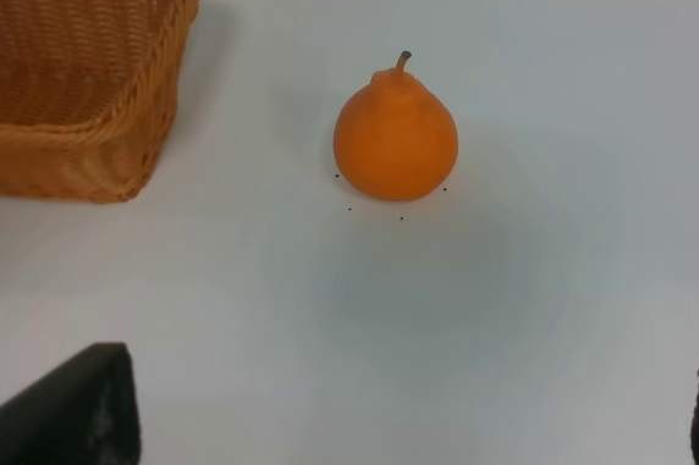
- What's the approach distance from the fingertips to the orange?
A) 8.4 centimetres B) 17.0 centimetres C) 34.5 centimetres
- C
